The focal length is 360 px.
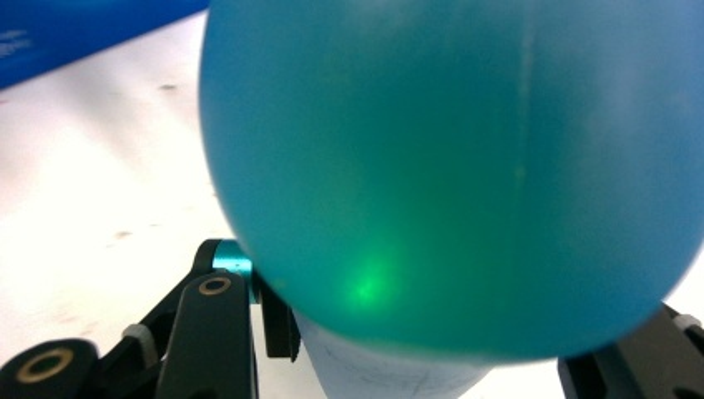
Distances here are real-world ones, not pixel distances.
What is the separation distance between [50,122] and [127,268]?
0.535 ft

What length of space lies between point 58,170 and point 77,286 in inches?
3.99

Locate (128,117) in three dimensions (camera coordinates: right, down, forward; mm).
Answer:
(-183, -67, 295)

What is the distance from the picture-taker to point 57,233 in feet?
0.766

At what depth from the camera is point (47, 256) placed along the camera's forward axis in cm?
22.4

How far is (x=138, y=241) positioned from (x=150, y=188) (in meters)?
0.043

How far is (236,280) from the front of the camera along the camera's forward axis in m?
0.072

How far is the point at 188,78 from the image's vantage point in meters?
0.324

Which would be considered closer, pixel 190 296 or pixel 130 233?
pixel 190 296

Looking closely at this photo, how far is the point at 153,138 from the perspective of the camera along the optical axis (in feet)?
0.925

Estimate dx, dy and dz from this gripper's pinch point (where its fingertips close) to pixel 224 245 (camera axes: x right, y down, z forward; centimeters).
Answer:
(-4.0, 0.5, -2.2)

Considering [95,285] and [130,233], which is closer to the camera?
[95,285]

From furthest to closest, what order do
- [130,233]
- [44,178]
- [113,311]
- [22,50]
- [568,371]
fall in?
[22,50] → [44,178] → [130,233] → [113,311] → [568,371]

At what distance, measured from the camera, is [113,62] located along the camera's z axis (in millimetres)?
335

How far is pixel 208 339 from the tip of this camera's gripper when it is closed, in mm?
66

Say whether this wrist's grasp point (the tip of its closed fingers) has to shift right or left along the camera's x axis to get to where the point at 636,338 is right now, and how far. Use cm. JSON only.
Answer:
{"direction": "right", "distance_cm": 3.8}

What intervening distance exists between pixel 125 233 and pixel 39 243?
0.172 feet

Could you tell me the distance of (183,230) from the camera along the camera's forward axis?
0.238 m

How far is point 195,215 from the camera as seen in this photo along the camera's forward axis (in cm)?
24.4

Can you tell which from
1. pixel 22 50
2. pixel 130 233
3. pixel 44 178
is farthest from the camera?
pixel 22 50

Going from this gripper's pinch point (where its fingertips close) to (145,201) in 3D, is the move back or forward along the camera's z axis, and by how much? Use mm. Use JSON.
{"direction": "forward", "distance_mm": 137}

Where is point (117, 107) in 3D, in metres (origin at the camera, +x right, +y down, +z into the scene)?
(-0.197, -0.077, 0.301)

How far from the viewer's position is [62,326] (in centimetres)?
20.1

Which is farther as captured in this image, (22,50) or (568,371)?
(22,50)

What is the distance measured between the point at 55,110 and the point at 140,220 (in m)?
0.146

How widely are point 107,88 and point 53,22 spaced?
2.67 inches

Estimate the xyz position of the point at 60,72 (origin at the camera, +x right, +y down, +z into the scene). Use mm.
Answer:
(-264, -115, 324)
